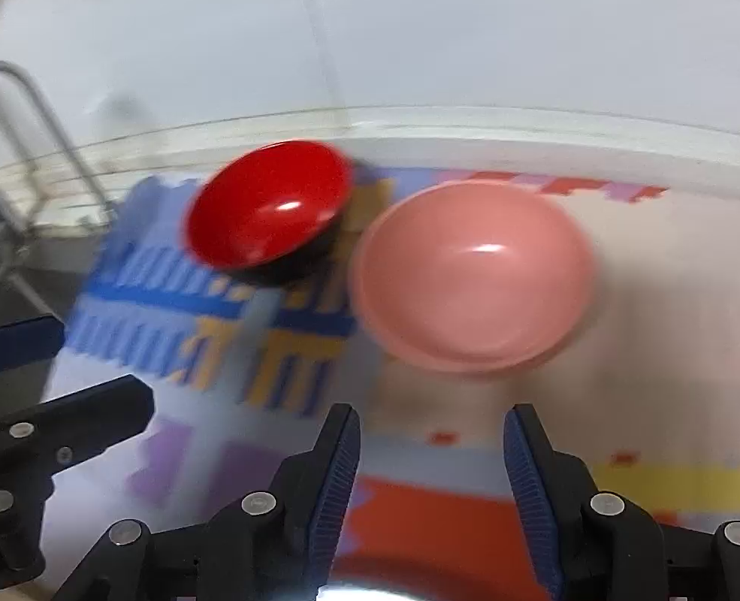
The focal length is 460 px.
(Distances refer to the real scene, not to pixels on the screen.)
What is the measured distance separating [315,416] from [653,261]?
241 millimetres

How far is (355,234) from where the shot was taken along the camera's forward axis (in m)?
0.346

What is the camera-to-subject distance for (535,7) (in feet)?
0.782

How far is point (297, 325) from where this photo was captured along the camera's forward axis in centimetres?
31.0

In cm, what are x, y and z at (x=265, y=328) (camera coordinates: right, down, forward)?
(-7.2, 1.9, 31.5)

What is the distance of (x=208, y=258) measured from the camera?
0.288 meters

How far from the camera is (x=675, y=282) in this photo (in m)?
0.256

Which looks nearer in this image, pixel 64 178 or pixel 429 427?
pixel 429 427

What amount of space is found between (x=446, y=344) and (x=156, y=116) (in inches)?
14.19

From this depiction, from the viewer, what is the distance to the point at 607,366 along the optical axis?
24.2 cm

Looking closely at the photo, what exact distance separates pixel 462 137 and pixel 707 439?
0.267 meters

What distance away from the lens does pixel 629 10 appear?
0.707 ft

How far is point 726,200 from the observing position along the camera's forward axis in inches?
10.70

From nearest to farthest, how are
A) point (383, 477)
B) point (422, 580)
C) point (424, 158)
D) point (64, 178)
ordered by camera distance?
point (422, 580)
point (383, 477)
point (424, 158)
point (64, 178)

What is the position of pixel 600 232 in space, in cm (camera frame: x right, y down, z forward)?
(15.7, -4.7, 28.7)

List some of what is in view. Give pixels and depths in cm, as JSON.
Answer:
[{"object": "pink bowl", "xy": [474, 277], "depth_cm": 28.4}]

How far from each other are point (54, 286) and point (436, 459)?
0.467 metres

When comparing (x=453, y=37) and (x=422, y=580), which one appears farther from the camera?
(x=453, y=37)
